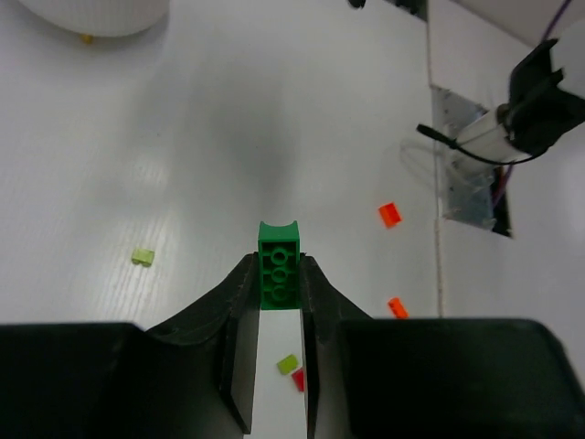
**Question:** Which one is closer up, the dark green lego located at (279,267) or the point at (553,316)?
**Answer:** the dark green lego located at (279,267)

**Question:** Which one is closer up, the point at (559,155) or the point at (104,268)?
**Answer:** the point at (104,268)

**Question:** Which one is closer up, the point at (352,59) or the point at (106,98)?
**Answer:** the point at (106,98)

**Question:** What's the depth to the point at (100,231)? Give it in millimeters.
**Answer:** about 285 mm

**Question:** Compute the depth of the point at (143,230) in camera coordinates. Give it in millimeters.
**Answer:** about 299 mm

